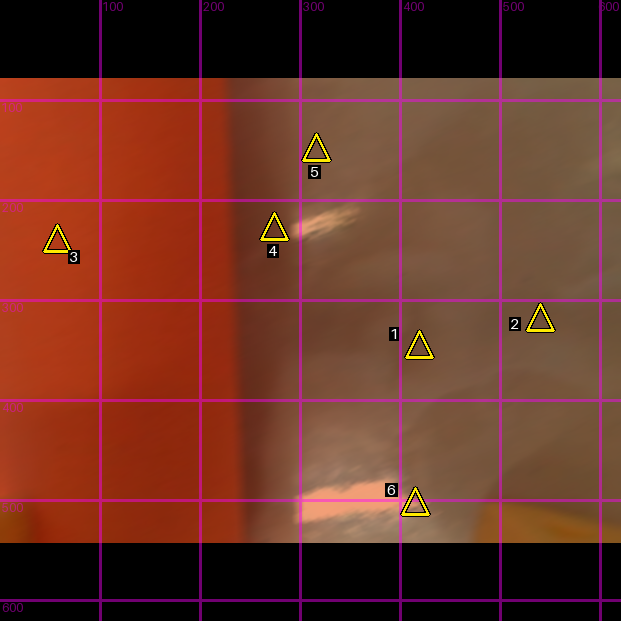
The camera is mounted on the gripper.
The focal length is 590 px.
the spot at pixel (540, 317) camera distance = 8.6 cm
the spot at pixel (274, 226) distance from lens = 9.2 cm
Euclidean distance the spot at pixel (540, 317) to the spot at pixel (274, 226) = 4.1 cm
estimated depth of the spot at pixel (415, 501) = 9.8 cm
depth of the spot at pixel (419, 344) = 9.1 cm
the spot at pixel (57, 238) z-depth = 8.0 cm
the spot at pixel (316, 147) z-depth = 8.7 cm
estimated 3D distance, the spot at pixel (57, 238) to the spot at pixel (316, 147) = 4.0 cm
